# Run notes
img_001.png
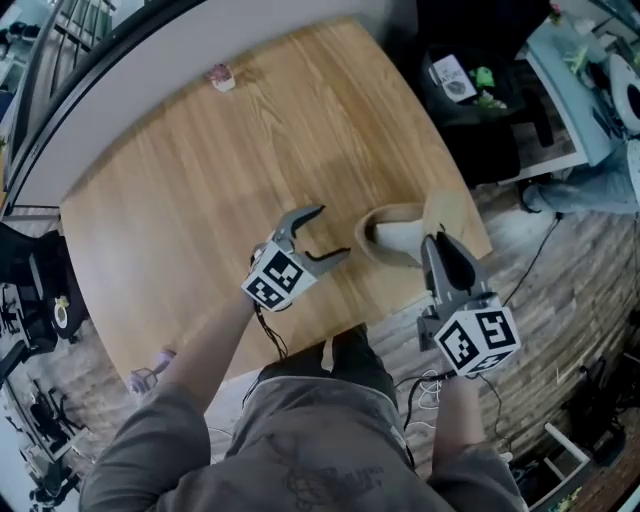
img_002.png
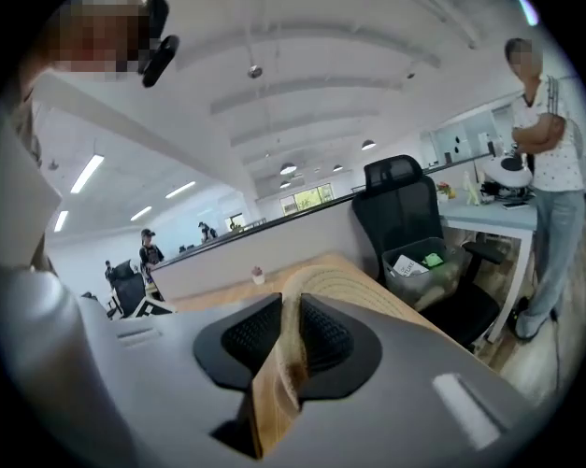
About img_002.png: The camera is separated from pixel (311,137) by 5.17 m.
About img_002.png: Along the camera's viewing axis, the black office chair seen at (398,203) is 0.68 m out.
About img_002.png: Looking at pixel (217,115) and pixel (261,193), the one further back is pixel (261,193).
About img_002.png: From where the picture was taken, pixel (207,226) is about 4.93 m away.
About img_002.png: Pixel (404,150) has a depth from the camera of 4.11 m.
